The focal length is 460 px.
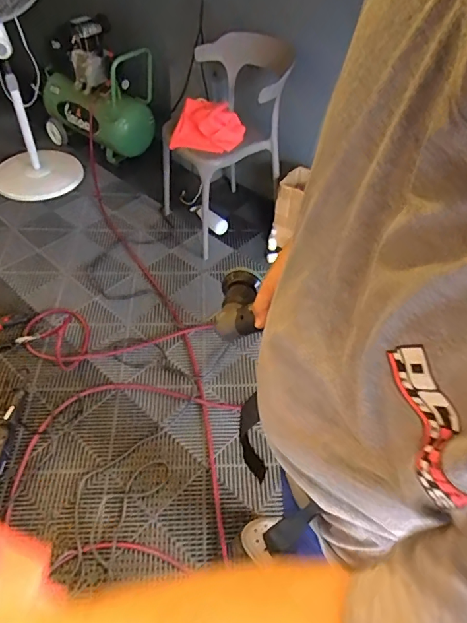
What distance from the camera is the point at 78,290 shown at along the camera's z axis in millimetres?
1790

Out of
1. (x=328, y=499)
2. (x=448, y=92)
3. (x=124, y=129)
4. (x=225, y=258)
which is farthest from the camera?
(x=124, y=129)

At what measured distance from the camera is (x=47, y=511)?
123.2 centimetres

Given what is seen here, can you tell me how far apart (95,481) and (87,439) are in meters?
0.13

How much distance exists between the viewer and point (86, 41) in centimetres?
203.2

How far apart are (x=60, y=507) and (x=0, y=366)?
0.54 meters

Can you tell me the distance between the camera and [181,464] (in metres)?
1.34

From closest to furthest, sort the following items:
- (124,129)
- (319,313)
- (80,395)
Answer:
(319,313), (80,395), (124,129)

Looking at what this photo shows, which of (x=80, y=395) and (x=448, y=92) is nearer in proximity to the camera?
(x=448, y=92)

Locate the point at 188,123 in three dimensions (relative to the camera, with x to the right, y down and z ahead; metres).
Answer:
(-0.164, -0.684, 1.675)

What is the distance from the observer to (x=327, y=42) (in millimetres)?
1648

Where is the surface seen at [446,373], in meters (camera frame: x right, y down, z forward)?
(0.090, 0.026, 0.195)

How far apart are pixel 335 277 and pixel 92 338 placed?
1.45 meters

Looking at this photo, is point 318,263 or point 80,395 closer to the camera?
point 318,263

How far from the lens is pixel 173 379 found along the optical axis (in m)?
1.53

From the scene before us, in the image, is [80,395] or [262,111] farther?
[262,111]

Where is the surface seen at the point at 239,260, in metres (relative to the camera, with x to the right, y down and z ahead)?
(0.024, -0.215, 1.941)

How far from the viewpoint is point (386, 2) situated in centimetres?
24.6

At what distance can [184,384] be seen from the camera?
1.52 meters

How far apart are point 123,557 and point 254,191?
1.58 m

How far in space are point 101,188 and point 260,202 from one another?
747 millimetres

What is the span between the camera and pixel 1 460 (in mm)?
1287

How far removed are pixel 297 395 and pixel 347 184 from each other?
0.17m
